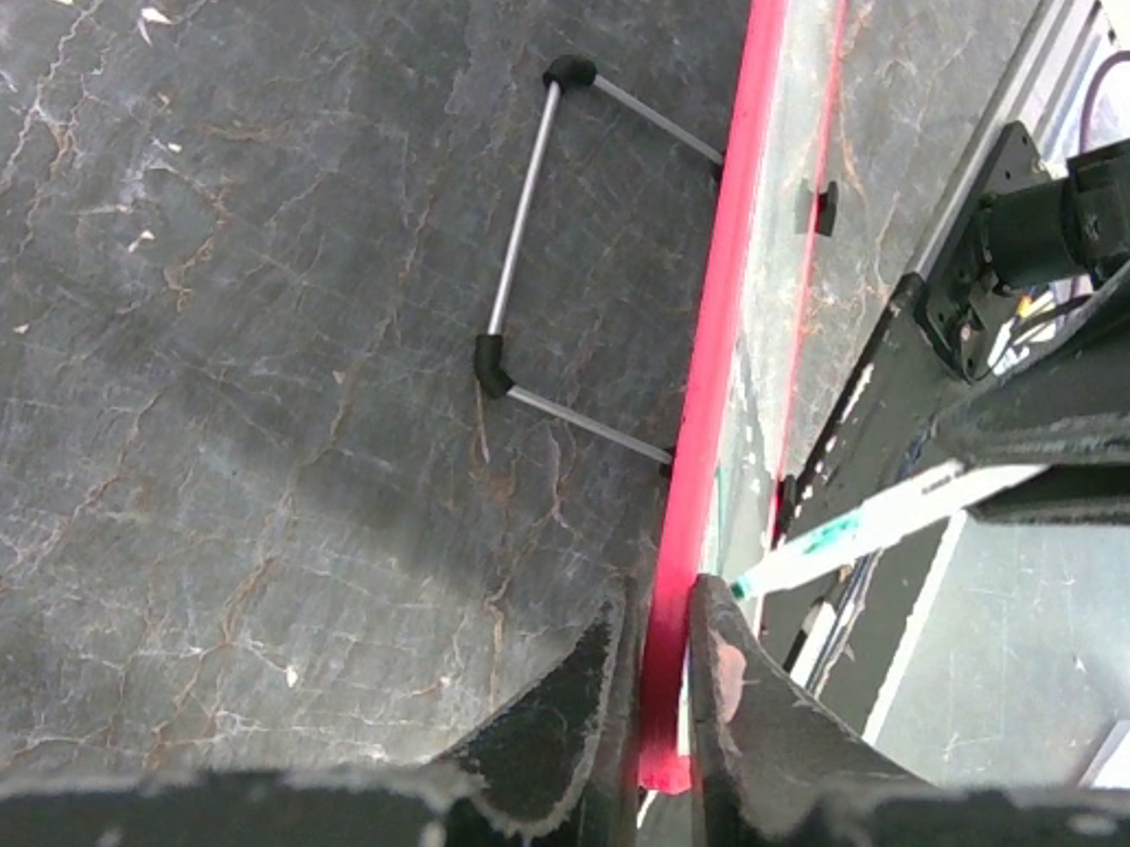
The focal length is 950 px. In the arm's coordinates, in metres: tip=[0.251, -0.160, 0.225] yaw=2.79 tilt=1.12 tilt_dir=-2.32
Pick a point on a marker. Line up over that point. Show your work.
Marker: pixel (949, 486)
Going straight down, the gripper lands at: (259, 584)
Offset right in the picture: about 0.062 m
Offset up in the picture: about 0.020 m
Picture right, in the arm's axes = (cos(yaw), sin(yaw)) = (cos(2.79), sin(2.79)) = (-0.939, 0.344)
Picture up, in the arm's axes = (-sin(yaw), cos(yaw)) = (-0.344, -0.939)
Move = offset right * picture right + offset up * picture up = 0.062 * (-0.939, 0.344) + 0.020 * (-0.344, -0.939) = (-0.065, 0.003) m
Target = tip + move = (0.251, -0.160) + (-0.065, 0.003) = (0.186, -0.157) m
Length of the move = sqrt((-0.065)^2 + 0.003^2) = 0.065 m
Lined up already (within 0.02 m)? 0.065 >= 0.02, so no
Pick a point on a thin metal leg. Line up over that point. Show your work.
Thin metal leg: pixel (601, 82)
Going straight down, the gripper lands at: (259, 584)
Offset right in the picture: about 0.135 m
Offset up in the picture: about 0.221 m
Picture right, in the arm's axes = (cos(yaw), sin(yaw)) = (cos(2.79), sin(2.79)) = (-0.939, 0.344)
Picture up, in the arm's axes = (-sin(yaw), cos(yaw)) = (-0.344, -0.939)
Move = offset right * picture right + offset up * picture up = 0.135 * (-0.939, 0.344) + 0.221 * (-0.344, -0.939) = (-0.203, -0.161) m
Target = tip + move = (0.251, -0.160) + (-0.203, -0.161) = (0.048, -0.321) m
Length of the move = sqrt((-0.203)^2 + (-0.161)^2) = 0.259 m
Lined up already (within 0.02 m)? 0.259 >= 0.02, so no
